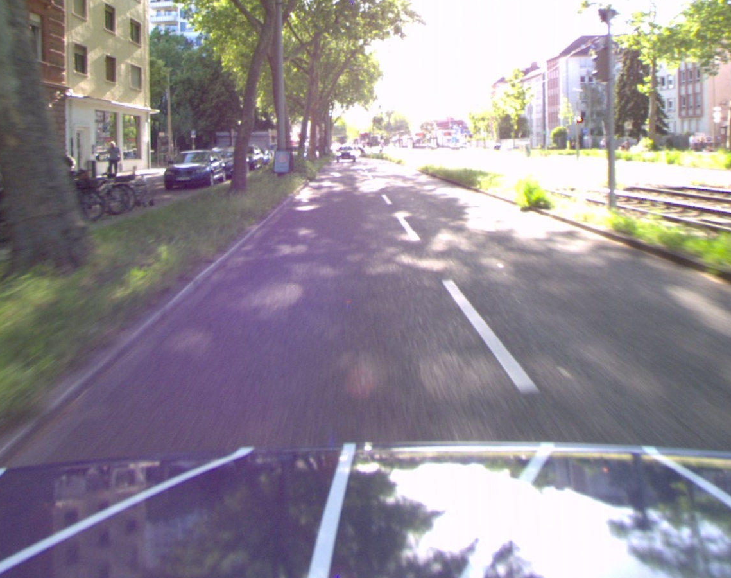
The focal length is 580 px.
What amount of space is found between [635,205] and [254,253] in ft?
34.6

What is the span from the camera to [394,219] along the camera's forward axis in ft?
42.8

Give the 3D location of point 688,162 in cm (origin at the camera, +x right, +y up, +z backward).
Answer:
(1942, 759, -3485)

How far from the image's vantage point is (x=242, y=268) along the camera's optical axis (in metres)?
8.45

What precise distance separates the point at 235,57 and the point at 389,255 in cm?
3998

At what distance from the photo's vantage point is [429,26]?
45569mm

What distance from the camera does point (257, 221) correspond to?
12.2 metres

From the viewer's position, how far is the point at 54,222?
6.11 meters

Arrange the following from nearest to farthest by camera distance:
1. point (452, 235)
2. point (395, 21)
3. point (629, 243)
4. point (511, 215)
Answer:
point (629, 243), point (452, 235), point (511, 215), point (395, 21)

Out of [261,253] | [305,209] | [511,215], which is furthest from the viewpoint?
[305,209]

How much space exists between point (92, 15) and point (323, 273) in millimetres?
27818

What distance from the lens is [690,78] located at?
2857 inches

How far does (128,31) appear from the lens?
32.5m

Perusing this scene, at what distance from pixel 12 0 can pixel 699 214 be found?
13003 millimetres

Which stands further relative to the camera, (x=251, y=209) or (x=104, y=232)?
(x=251, y=209)

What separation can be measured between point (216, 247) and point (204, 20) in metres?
31.0

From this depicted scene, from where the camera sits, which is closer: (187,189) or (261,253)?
(261,253)

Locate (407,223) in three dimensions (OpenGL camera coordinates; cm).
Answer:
(87, 140, -1239)

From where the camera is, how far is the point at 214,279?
768 centimetres

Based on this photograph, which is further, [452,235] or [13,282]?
[452,235]

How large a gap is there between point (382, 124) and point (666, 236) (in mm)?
68627

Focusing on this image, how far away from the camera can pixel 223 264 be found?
832cm

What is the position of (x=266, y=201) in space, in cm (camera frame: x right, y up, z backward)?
(-264, 229, -1531)
